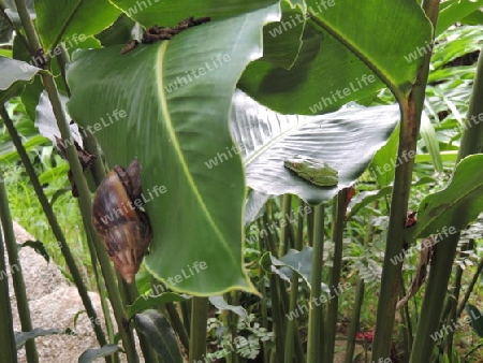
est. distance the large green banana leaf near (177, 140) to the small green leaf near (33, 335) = 421mm
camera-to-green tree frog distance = 720mm
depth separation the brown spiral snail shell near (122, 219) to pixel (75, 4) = 152mm
